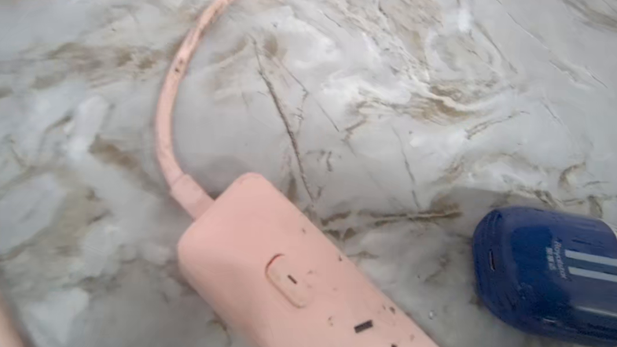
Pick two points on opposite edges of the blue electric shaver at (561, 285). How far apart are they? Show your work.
Actual size ≈ 5.3 cm
Edge pixels: (552, 339), (574, 214)
Size in the image = sqrt((574 - 552)^2 + (339 - 214)^2) = 127 px
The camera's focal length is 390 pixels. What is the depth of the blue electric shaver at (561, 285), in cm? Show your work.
Depth = focal length * actual size / size in the image = 390 * 5.3 / 127 = 16.3 cm
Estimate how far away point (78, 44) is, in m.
0.184
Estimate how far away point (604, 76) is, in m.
0.280
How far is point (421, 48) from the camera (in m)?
0.244
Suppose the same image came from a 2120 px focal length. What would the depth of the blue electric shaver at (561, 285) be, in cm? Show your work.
Depth = focal length * actual size / size in the image = 2120 * 5.3 / 127 = 88.5 cm
